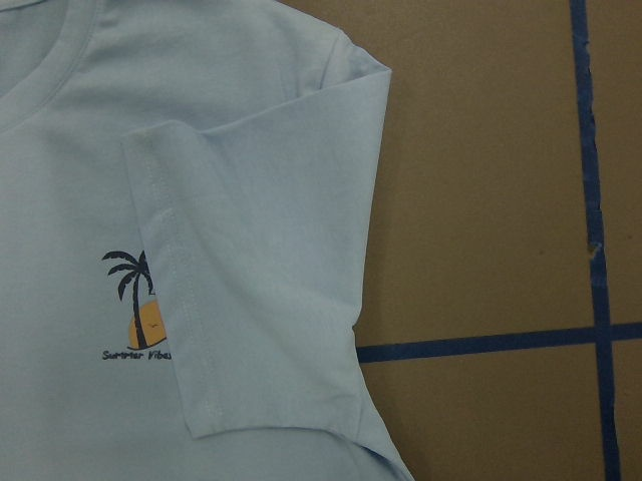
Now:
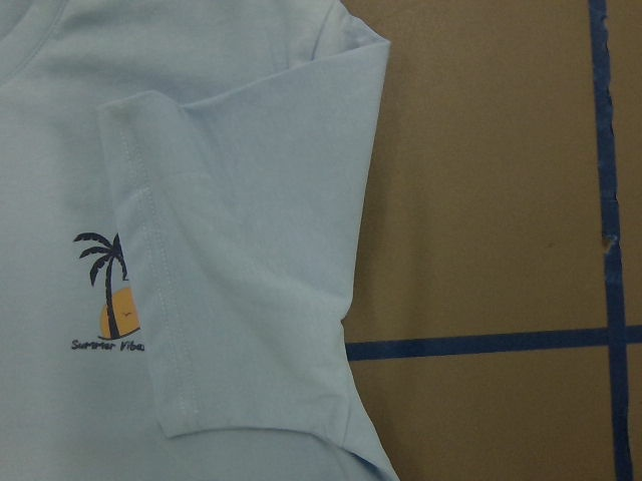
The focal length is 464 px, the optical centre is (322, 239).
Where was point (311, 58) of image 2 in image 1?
[319, 87]
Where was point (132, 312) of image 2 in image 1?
[159, 323]
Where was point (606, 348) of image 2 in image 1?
[593, 345]
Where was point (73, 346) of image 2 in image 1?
[104, 356]
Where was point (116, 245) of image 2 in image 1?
[142, 262]
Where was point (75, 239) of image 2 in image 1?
[103, 258]
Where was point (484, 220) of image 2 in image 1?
[480, 232]
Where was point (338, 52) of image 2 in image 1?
[343, 80]
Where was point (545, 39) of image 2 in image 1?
[532, 64]
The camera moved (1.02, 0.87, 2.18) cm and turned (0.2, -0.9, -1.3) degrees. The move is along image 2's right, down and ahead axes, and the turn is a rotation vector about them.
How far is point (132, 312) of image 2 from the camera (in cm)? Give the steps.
In image 1: (159, 323)
Lens distortion: small
Without the rotation = (159, 323) rotated by (-0.2, 0.9, 1.3) degrees = (165, 321)
Parallax in x = 165 - 132 = 33 px
Pixels from centre = 165 - 322 = -157 px
Depth = (focal length * move right - pixels from centre * move ahead) / parallax = (464 * 1.02 - (-157) * 2.18) / 33 = (473.28 - (-342.26)) / 33 = 815.54 / 33 = 24.7 cm
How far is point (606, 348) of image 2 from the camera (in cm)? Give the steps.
In image 1: (593, 345)
Lens distortion: small
Without the rotation = (593, 345) rotated by (-0.2, 0.9, 1.3) degrees = (601, 354)
Parallax in y = 354 - 348 = 6 px, too small to triangulate
Depth by eye ~ 25.2 cm
